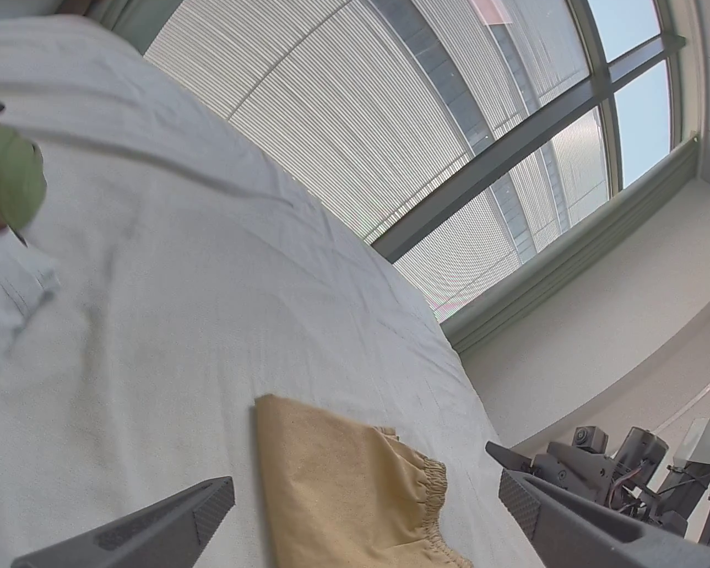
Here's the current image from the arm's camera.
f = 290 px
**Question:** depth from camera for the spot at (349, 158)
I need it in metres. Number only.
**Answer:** 1.197

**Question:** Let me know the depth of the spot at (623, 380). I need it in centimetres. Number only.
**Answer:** 136.1

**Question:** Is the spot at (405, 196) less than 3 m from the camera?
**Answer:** Yep.

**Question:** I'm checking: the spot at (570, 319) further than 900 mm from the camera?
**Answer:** Yep.

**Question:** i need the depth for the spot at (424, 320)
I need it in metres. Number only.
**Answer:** 1.162

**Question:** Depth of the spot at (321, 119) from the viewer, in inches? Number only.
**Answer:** 42.2

